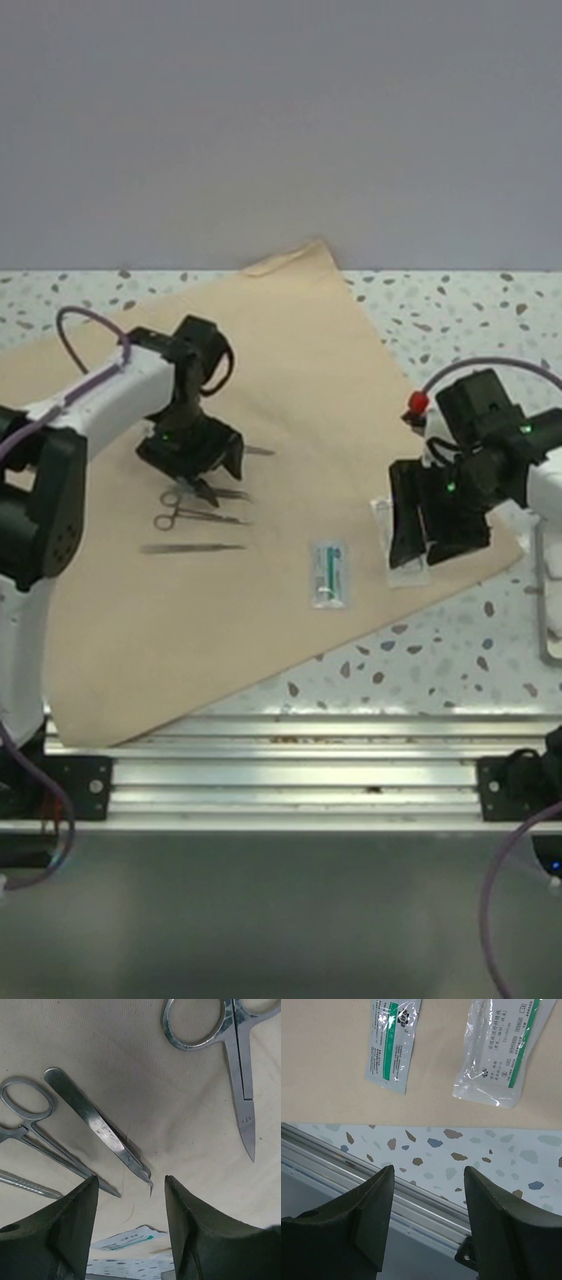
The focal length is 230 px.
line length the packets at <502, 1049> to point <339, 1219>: 172 mm
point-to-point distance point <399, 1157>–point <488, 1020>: 192 mm
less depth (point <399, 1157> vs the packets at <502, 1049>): the packets at <502, 1049>
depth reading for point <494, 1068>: 191 mm
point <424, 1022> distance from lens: 196 mm
